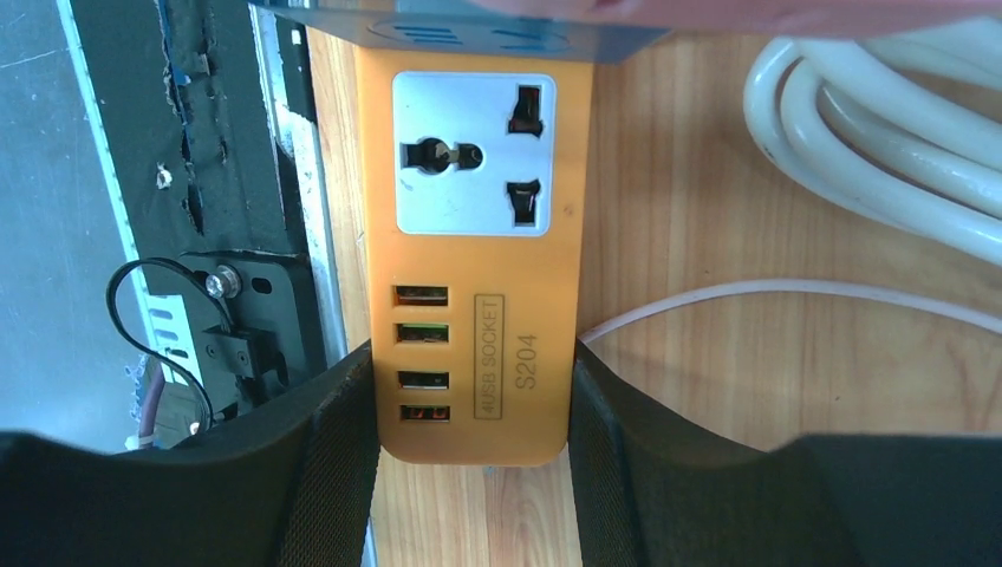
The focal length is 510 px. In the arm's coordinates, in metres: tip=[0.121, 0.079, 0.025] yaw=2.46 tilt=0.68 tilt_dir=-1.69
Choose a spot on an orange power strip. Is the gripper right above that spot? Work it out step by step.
Orange power strip: at (474, 121)
Going straight down, the gripper lands at: (499, 326)
Gap right in the image ≈ 0.014 m (measured in the arm's xy plane; from this camera angle, the point appears left of the landing spot)
Gap up in the image ≈ 0.063 m
Image right, in the arm's axes = (cos(yaw), sin(yaw)) = (cos(2.46), sin(2.46)) = (-0.777, 0.630)
Image up, in the arm's axes = (-sin(yaw), cos(yaw)) = (-0.630, -0.777)
Move = gap right · image right + gap up · image up = 0.014 · (-0.777, 0.630) + 0.063 · (-0.630, -0.777) = (-0.051, -0.040) m
New position = tip + move = (0.121, 0.079) + (-0.051, -0.040) = (0.070, 0.039) m
Distance to move = √((-0.051)² + (-0.040)²) = 0.065 m
Lined up (within 0.02 m)? 0.065 ≥ 0.02, so no
